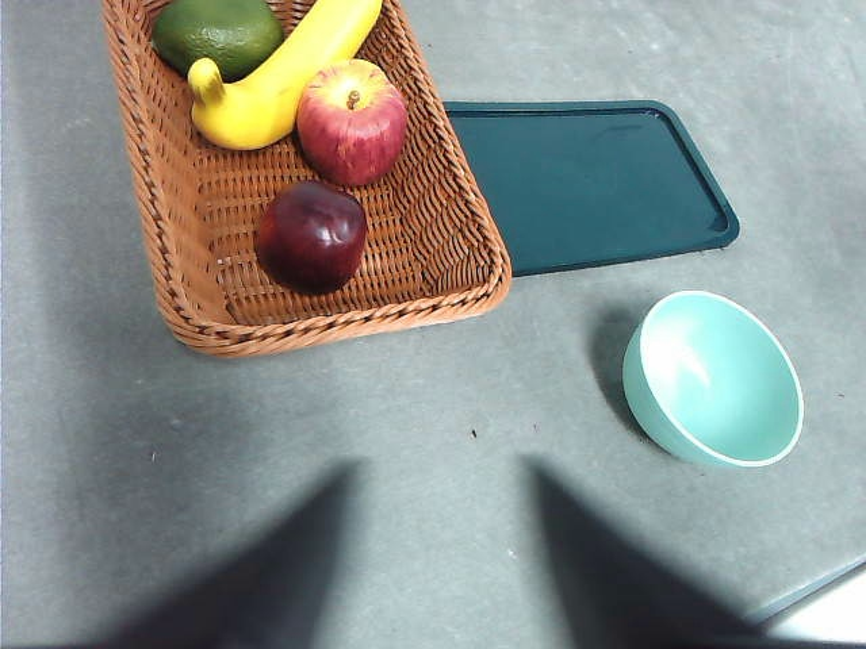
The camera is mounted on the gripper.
In the photo, the green fruit at (236,33) is found to the left of the gripper.
For the fingertips to be even with the dark tray at (590,183), the arm must advance 17 in.
The in-plane displacement between the gripper axis and the dark tray at (590,183) amounts to 5 in right and 0 in up.
From the fingertips, the distance to the bowl at (711,384) comes to 15 in.
The arm's lateral step to align the jaws with the red apple at (353,108) is 2 in left.
